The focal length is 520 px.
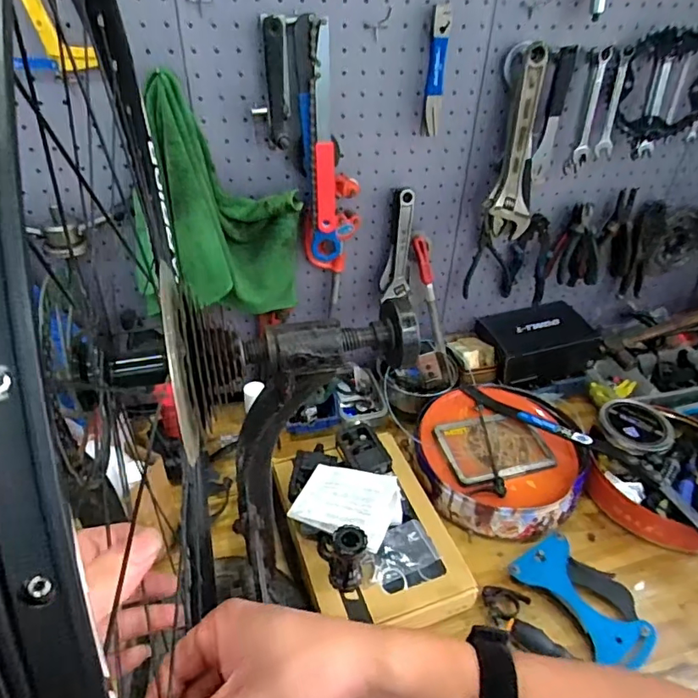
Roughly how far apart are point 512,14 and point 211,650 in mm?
883

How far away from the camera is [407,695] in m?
0.27

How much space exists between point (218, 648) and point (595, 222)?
0.99 m

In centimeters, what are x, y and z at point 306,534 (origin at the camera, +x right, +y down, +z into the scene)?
(-6.4, 27.9, 77.9)

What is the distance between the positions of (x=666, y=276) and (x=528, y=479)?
627 millimetres

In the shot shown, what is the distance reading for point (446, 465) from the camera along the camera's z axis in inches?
34.52

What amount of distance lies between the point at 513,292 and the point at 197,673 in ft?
3.13

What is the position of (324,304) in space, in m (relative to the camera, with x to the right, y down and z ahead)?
(-0.047, -0.086, 1.006)

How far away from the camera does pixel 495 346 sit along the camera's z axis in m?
1.08

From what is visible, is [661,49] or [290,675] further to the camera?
[661,49]

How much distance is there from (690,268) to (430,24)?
802 mm

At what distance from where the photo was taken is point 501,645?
0.952ft

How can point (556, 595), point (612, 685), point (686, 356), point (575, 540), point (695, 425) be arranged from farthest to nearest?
point (686, 356)
point (695, 425)
point (575, 540)
point (556, 595)
point (612, 685)

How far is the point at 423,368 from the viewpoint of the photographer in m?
1.01

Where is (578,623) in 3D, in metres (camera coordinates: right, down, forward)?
(0.332, 0.397, 0.750)

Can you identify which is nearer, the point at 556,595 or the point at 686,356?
the point at 556,595

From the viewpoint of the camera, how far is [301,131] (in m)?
0.77

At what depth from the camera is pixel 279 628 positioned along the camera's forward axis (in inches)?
11.20

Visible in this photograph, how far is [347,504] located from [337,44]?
0.67m

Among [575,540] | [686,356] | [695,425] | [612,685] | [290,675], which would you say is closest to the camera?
[290,675]

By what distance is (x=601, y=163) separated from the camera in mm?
943

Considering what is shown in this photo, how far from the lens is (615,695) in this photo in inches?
11.44
